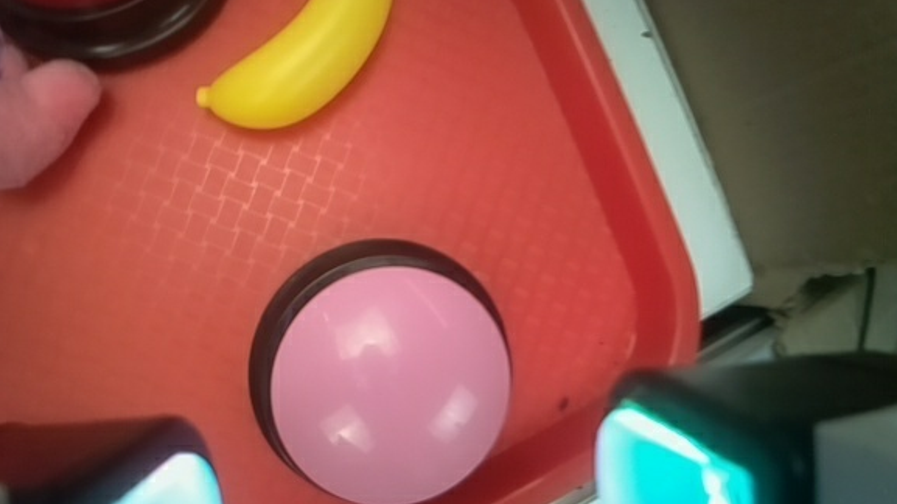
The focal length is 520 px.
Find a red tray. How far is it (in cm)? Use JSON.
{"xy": [108, 288], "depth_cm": 16.6}
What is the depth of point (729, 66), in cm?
19.1
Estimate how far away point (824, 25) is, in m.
0.152
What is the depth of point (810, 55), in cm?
16.1
